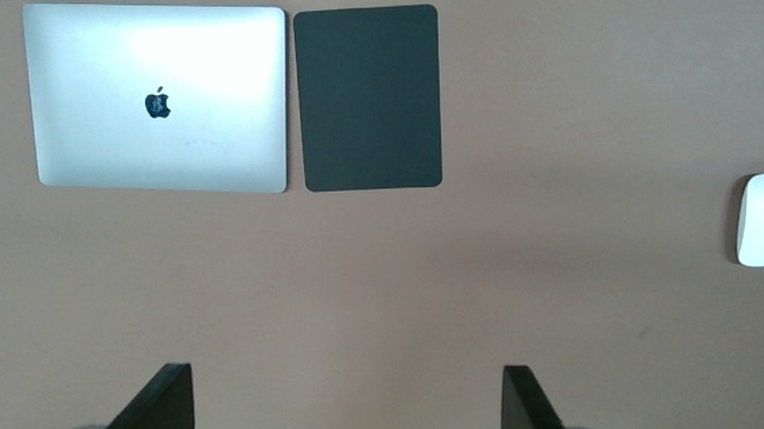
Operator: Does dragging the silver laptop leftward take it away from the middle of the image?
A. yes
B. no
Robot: A. yes
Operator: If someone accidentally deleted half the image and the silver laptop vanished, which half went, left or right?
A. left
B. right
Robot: A. left
